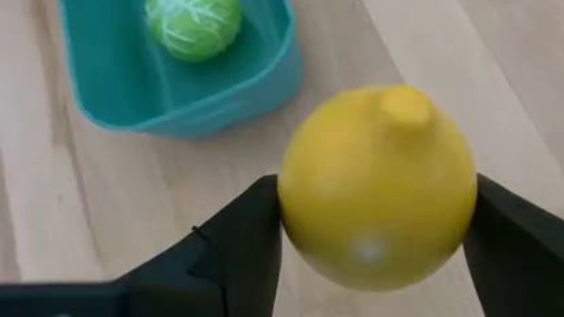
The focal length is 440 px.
1. If an editor dragged the two together until they overlapped, respecting occlusion by depth, which of the light green round cabbage or the yellow fruit at [378, 174] would get covered?
The light green round cabbage
2. Suppose a straight sweep across the picture passes the yellow fruit at [378, 174] and then the light green round cabbage. Does it end on the left or right side?
Left
3. If the light green round cabbage tows the yellow fruit at [378, 174] behind it, which way is the pair heading in the image, right or left?
Left
4. Suppose the image is mirrored across its vertical midline. Is the teal tub at [152, 94] then right or left of centre?
Right
5. If the two objects were slid sideways until they lined up along the camera's line of sight, which would block the other from view, the yellow fruit at [378, 174] or the light green round cabbage?
The yellow fruit
6. To slide the teal tub at [152, 94] toward the centre of the photo, which side of it should I push, right or left?
Left
